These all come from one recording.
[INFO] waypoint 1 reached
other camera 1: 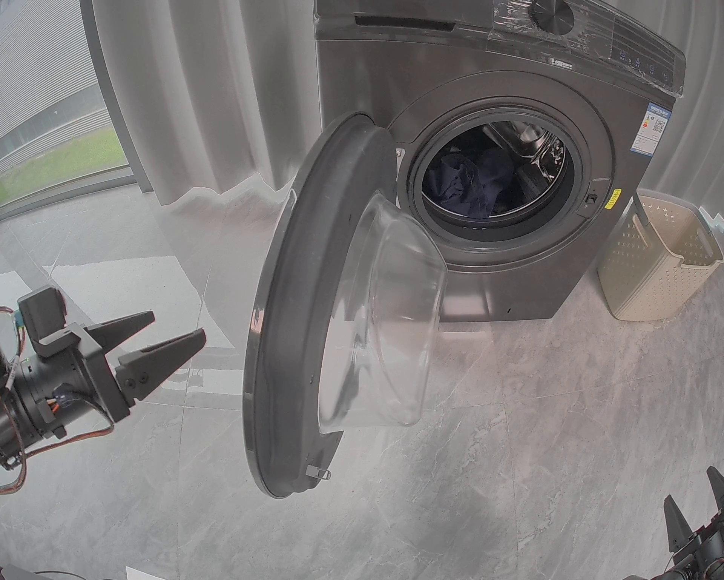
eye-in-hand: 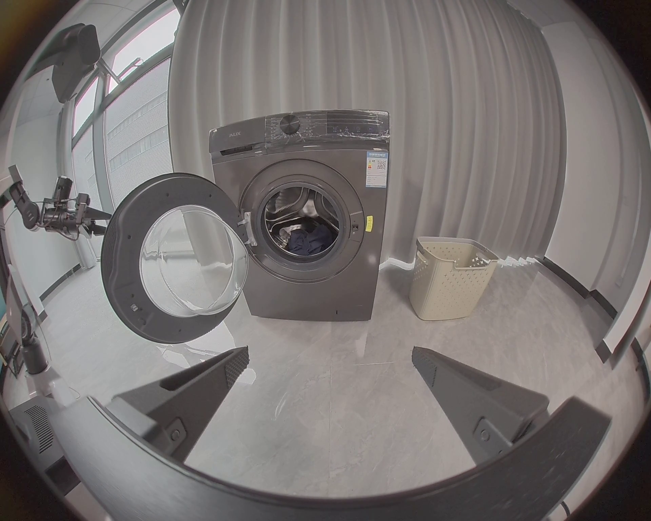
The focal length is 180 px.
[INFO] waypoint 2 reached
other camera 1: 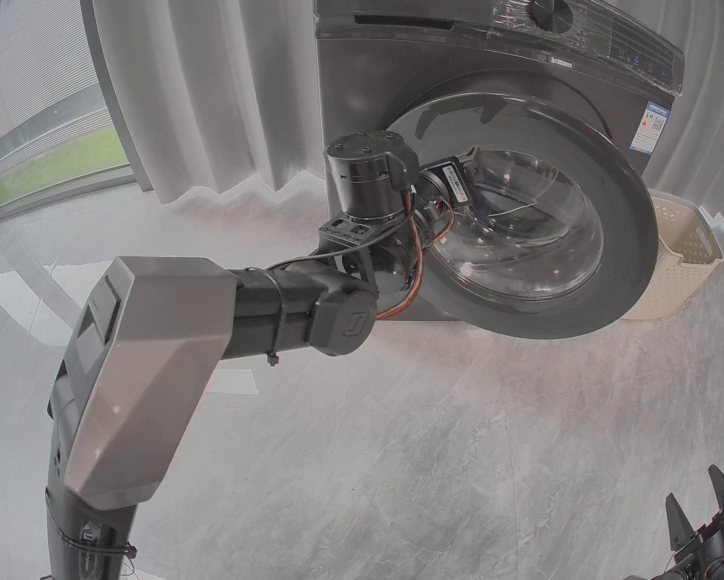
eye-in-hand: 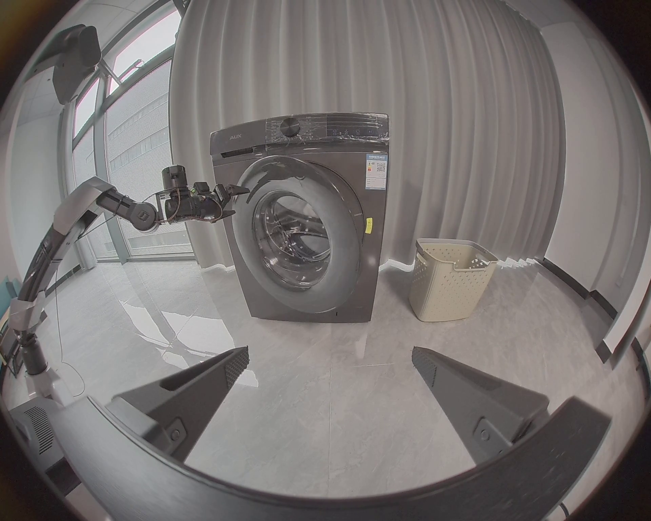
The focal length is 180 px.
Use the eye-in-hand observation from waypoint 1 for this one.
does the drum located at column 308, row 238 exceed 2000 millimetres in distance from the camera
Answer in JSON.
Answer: {"answer": false}
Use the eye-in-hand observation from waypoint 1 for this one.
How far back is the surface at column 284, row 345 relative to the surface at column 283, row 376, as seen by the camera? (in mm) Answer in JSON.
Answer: {"answer_mm": 130}
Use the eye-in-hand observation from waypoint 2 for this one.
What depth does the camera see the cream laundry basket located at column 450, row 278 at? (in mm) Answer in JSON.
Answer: {"answer_mm": 649}
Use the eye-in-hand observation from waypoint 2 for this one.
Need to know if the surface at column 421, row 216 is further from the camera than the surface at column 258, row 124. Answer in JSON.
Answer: {"answer": true}
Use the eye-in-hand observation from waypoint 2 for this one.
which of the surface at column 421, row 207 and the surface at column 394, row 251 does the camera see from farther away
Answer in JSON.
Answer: {"answer": "surface at column 394, row 251"}
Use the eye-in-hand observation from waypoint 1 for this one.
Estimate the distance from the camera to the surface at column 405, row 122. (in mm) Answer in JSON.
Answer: {"answer_mm": 858}
